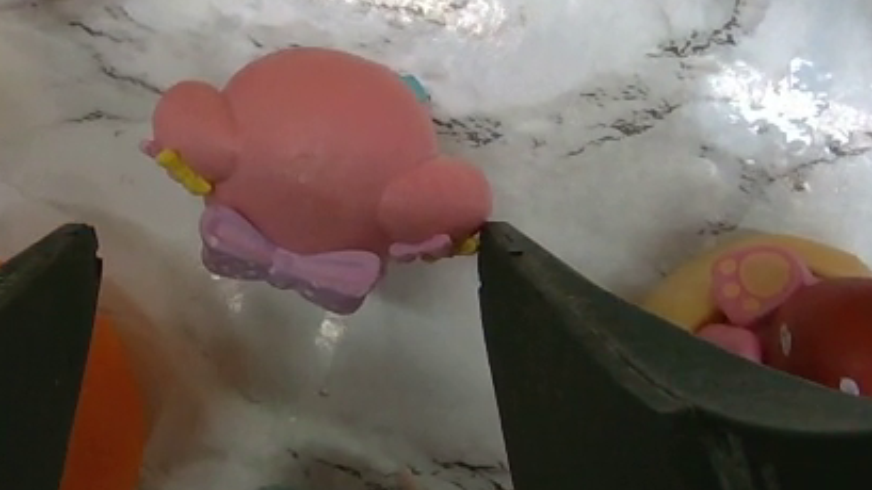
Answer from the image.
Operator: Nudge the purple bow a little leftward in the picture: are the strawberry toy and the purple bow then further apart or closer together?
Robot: further apart
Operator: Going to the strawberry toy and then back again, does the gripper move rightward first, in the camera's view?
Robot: yes
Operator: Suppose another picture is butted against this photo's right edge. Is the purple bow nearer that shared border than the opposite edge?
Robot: no
